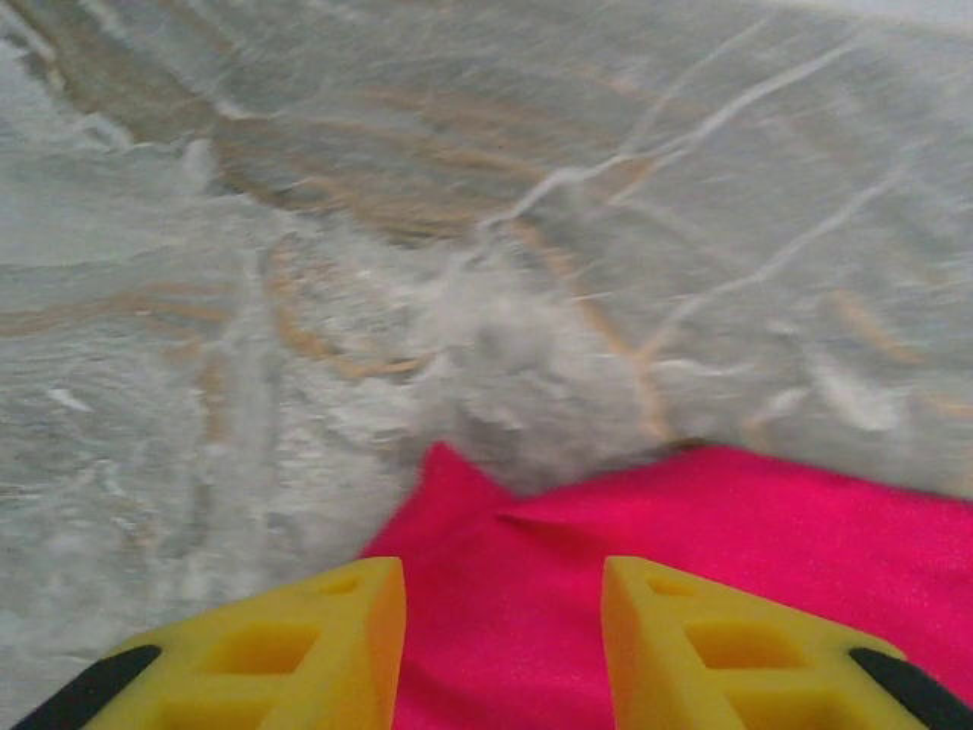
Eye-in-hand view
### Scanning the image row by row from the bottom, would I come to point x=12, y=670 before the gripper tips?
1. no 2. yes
2

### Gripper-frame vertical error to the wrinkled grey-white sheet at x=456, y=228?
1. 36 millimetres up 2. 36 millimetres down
1

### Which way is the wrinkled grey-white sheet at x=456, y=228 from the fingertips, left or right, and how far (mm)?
12 millimetres to the left

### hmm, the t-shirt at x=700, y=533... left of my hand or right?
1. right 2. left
1

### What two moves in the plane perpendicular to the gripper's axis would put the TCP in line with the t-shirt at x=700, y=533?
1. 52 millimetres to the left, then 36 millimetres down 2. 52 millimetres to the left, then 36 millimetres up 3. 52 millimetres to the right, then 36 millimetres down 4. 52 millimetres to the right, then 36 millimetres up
3

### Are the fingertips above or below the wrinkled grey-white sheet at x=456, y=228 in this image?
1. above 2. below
2

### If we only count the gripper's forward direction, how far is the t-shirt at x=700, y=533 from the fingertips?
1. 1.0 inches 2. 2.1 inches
2

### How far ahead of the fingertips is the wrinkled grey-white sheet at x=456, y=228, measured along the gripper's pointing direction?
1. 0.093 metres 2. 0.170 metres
1

